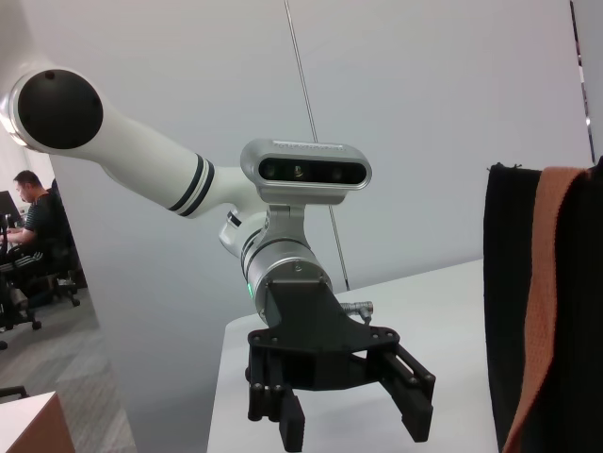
Q: What distance separates the seated person @ (33, 226) from the camera?
1. 287 centimeters
2. 195 centimeters
3. 133 centimeters
4. 421 centimeters
A: 4. 421 centimeters
Q: I want to know how far point (69, 400) is from the camera.
1. 124 centimeters
2. 1141 centimeters
3. 544 centimeters
4. 260 centimeters
A: 4. 260 centimeters
Q: I'd like the distance from the camera to point (428, 107).
1. 122 centimeters
2. 179 centimeters
3. 83 centimeters
4. 263 centimeters
A: 3. 83 centimeters
Q: Tell me the distance from the camera to point (372, 391).
1. 15 centimeters
2. 8 centimeters
3. 54 centimeters
4. 29 centimeters
A: 3. 54 centimeters
Q: Please compare point (453, 160) and point (39, 380) and say which is nearer to the camera.
1. point (39, 380)
2. point (453, 160)
A: 2. point (453, 160)
Q: Nearer to camera: point (237, 142), or point (583, 195)?
1. point (583, 195)
2. point (237, 142)
A: 1. point (583, 195)
Q: Find the distance between point (428, 107) and the seated person @ (33, 226).
1. 593 centimeters
2. 403 centimeters
A: 2. 403 centimeters
